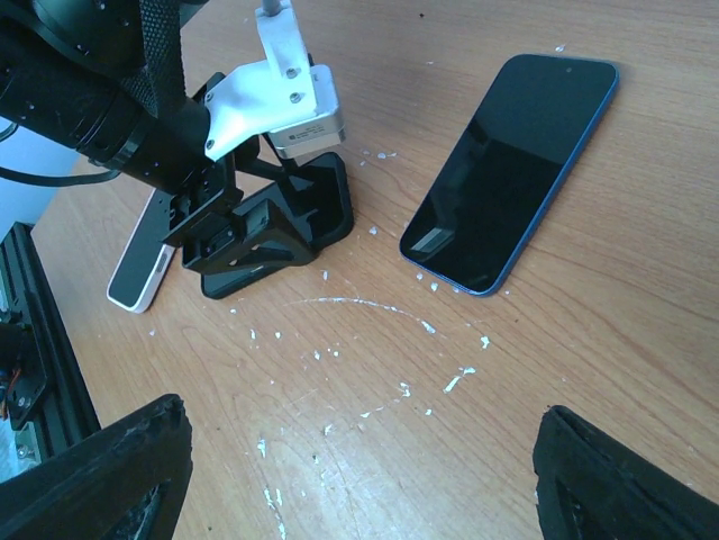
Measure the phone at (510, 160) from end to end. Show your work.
True span ≈ 14.7 cm
Edges: (442, 278), (570, 59)
Span in pixels = √((570 - 442)² + (278 - 59)²) = 254 px
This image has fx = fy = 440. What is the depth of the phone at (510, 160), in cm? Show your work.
Distance from the camera = focal length × true span / span in pixels = 440 × 14.7 / 254 = 25.5 cm
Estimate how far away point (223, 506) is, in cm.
29.4
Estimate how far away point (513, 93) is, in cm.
26.6
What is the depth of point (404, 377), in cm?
25.3
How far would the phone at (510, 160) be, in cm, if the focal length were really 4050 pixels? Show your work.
Distance from the camera = focal length × true span / span in pixels = 4050 × 14.7 / 254 = 234.4 cm
